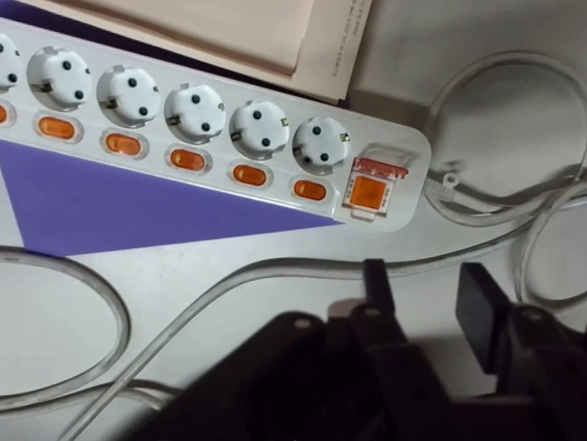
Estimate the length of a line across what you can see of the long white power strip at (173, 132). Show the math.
Real size ~ 7.3 cm
Edges: (162, 177), (190, 70)
Size in the image = sqrt((190 - 162)**2 + (177 - 70)**2) = 111 px
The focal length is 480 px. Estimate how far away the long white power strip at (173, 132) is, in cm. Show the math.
Distance = focal length * real size / size in the image = 480 * 7.3 / 111 = 31.6 cm
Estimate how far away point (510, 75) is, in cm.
35.6
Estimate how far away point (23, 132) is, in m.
0.313
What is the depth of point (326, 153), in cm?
34.0
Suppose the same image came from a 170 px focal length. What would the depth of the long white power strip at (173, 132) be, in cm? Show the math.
Distance = focal length * real size / size in the image = 170 * 7.3 / 111 = 11.2 cm
